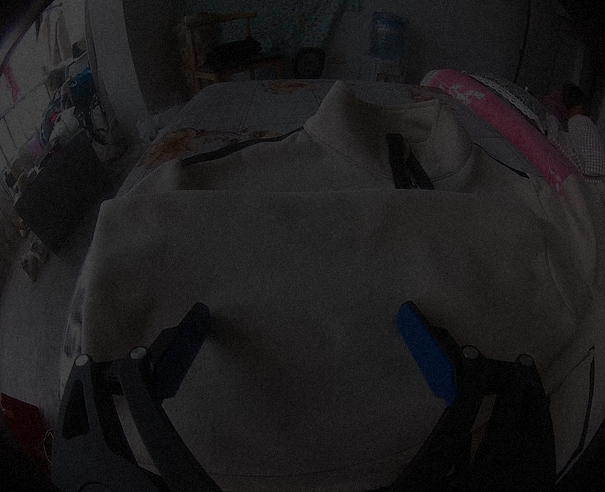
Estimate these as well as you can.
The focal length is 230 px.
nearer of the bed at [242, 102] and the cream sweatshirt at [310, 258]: the cream sweatshirt
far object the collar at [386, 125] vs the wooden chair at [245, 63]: the wooden chair
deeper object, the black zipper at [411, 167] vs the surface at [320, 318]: the black zipper at [411, 167]
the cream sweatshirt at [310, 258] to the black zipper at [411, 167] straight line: 130 millimetres
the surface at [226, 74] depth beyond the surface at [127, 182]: 644 millimetres
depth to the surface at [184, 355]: 78 millimetres
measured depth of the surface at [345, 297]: 117 millimetres
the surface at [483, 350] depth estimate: 95 millimetres
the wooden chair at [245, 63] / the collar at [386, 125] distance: 1049 millimetres
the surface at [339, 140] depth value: 175 millimetres
